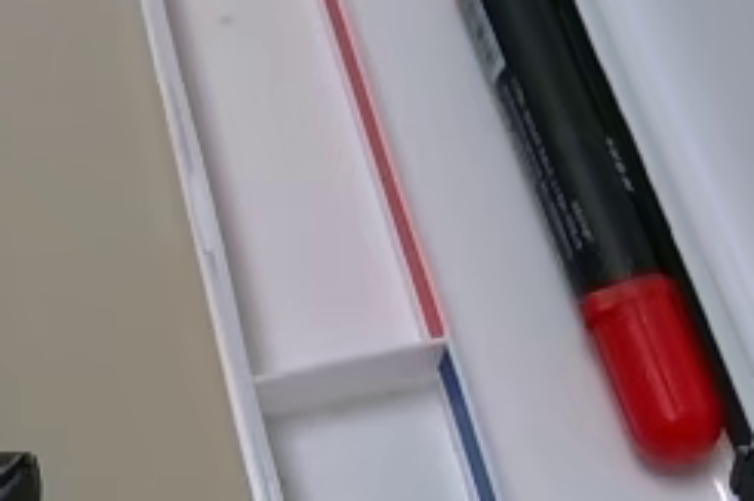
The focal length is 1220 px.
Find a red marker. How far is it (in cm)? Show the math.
Pixel: (632, 302)
Endpoints: (542, 209), (625, 176)
Span in the image = √((625 - 542)² + (209 - 176)²) = 89 px
Physical span ≈ 1.7 cm
Distance = focal length × physical span / span in the image = 1220 × 1.7 / 89 = 23.3 cm
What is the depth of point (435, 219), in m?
0.24
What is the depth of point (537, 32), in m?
0.25
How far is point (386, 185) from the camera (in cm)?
24.1
